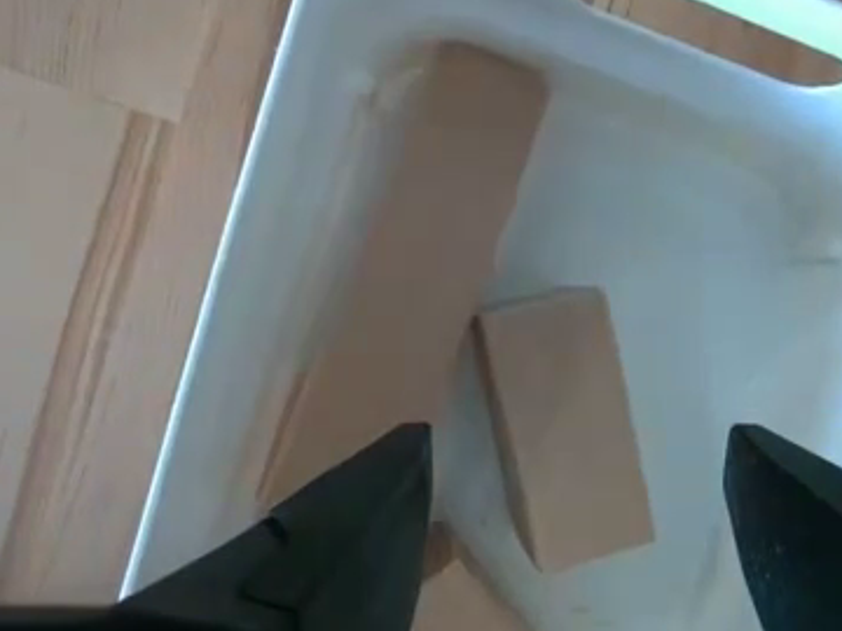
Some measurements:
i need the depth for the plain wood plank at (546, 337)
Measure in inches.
The depth is 6.9 in.
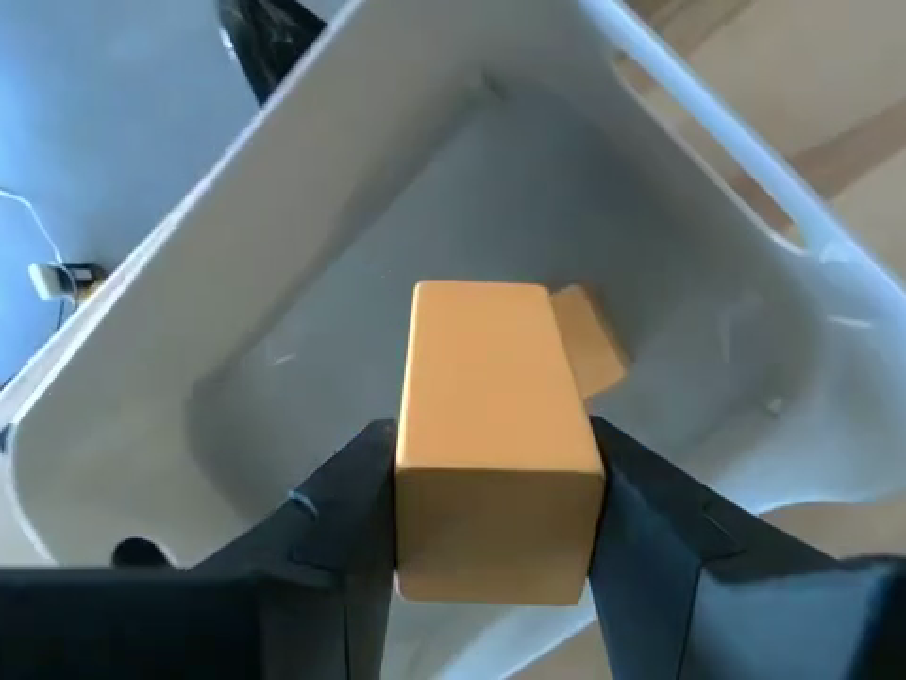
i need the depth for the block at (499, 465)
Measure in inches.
The depth is 3.4 in.
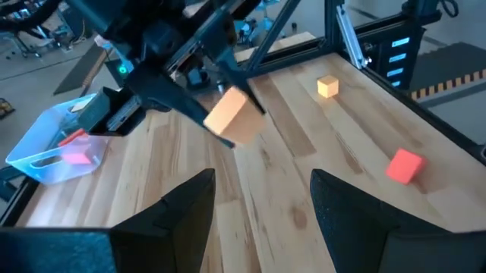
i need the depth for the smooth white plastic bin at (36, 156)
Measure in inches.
The depth is 17.5 in.
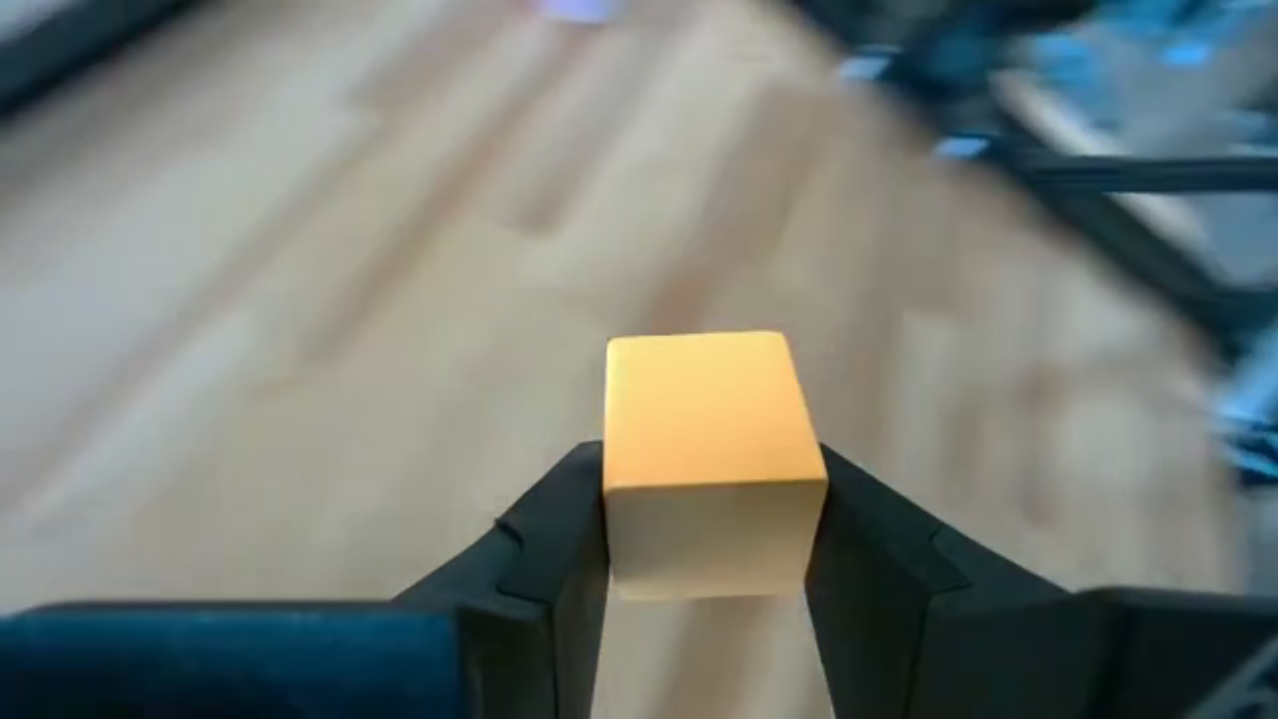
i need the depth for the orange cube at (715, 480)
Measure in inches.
The depth is 3.4 in.
